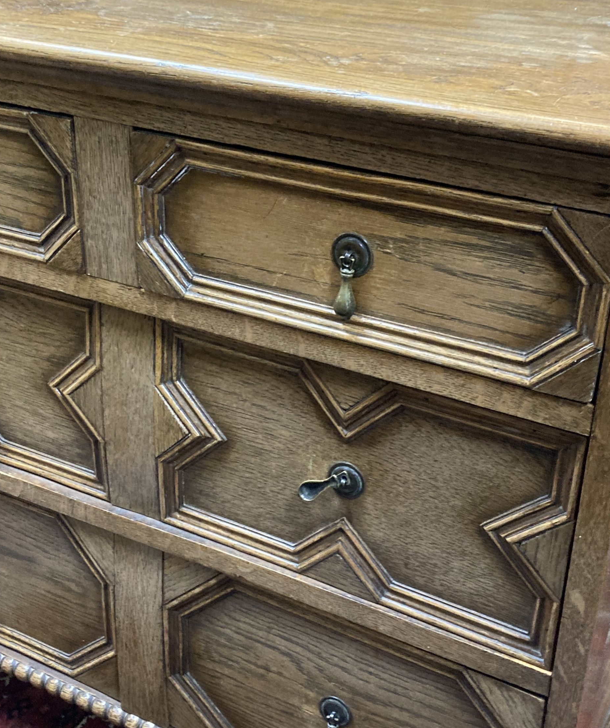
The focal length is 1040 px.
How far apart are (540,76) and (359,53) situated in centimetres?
14

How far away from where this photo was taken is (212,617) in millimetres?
994

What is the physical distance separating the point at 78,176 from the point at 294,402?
0.25 meters

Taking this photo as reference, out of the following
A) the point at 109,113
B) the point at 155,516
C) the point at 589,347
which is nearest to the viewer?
the point at 589,347

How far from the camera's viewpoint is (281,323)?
2.62 ft

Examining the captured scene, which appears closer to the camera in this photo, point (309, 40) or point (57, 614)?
point (309, 40)

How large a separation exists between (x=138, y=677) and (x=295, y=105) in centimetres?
63

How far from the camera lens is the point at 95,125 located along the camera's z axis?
827 mm

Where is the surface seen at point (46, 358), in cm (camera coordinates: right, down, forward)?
(-24, 0, 98)

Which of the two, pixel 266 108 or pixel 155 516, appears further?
pixel 155 516

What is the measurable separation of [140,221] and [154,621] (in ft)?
1.36

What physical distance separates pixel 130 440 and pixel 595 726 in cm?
50

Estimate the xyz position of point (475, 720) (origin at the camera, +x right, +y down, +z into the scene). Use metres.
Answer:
(0.14, 0.30, 0.87)

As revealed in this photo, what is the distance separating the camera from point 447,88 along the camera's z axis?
0.70 m

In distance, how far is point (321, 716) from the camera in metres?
0.96

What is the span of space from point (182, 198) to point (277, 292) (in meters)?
0.11

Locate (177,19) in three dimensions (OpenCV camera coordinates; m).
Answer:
(-0.11, -0.29, 0.89)

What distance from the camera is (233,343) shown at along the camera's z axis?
0.86 meters

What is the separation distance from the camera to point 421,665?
2.88 ft

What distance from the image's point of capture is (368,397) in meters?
0.81

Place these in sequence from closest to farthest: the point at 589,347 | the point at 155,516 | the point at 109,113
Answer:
the point at 589,347 → the point at 109,113 → the point at 155,516

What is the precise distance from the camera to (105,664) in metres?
1.09

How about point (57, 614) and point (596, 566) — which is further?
point (57, 614)
